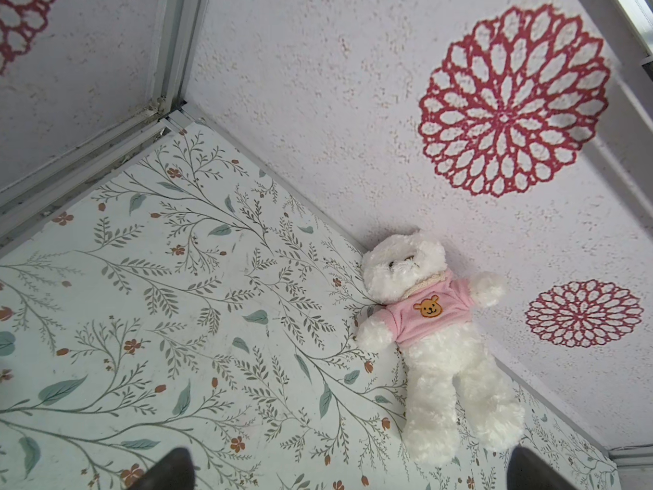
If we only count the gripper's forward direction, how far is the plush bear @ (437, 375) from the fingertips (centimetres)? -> approx. 27.6 centimetres
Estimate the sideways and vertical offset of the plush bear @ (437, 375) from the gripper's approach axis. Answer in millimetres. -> 111 millimetres right, 220 millimetres down
